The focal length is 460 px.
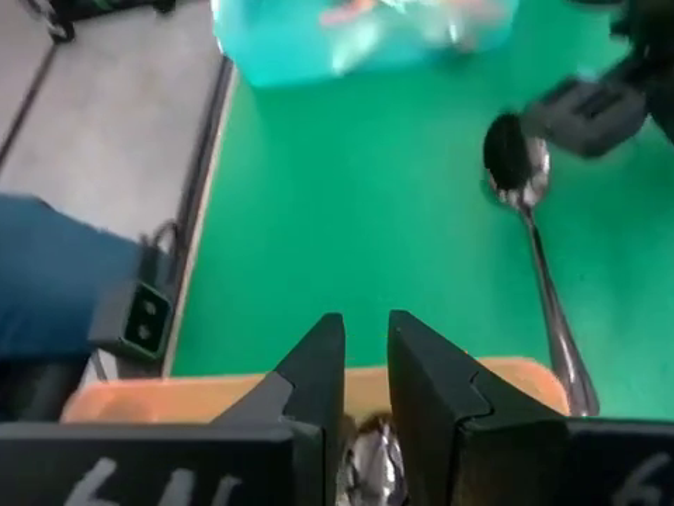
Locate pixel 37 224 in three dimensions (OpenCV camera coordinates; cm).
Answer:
(-35.9, -3.5, 52.6)

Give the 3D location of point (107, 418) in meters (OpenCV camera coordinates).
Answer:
(-0.132, 0.095, 0.254)

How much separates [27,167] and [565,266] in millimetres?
1946

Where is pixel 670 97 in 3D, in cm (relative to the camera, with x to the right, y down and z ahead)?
(16.9, -7.9, 23.8)

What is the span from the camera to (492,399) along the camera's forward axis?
2.60 inches

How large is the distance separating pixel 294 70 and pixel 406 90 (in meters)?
0.109

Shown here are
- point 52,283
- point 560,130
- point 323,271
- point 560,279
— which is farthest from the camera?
point 52,283

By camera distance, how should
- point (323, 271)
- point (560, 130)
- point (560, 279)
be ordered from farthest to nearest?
point (323, 271)
point (560, 279)
point (560, 130)

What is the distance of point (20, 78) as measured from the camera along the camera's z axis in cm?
202.3

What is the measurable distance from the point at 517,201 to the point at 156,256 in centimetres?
26.3

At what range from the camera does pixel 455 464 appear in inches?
2.56

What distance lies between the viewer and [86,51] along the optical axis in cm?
199.9

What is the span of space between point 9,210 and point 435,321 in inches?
20.45

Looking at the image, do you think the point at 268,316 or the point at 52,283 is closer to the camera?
the point at 268,316

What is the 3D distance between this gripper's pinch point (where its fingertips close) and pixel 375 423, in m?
0.158

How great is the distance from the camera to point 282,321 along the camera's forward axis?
32.3 cm

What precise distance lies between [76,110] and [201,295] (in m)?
1.828

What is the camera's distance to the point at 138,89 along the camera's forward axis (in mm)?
1754

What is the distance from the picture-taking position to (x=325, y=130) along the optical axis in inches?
15.91

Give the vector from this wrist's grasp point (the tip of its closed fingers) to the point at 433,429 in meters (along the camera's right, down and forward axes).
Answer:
(0.010, 0.009, -0.036)

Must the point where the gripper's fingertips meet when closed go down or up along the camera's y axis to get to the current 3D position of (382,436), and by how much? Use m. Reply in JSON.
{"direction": "down", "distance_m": 0.078}

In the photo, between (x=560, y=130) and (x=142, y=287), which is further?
(x=142, y=287)

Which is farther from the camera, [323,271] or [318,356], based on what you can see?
[323,271]

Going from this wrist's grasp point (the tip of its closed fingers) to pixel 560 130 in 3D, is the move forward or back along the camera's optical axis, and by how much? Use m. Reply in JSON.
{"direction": "forward", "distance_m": 0.145}

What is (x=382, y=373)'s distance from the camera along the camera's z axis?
0.234m

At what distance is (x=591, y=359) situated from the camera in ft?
0.879

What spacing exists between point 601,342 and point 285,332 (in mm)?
195
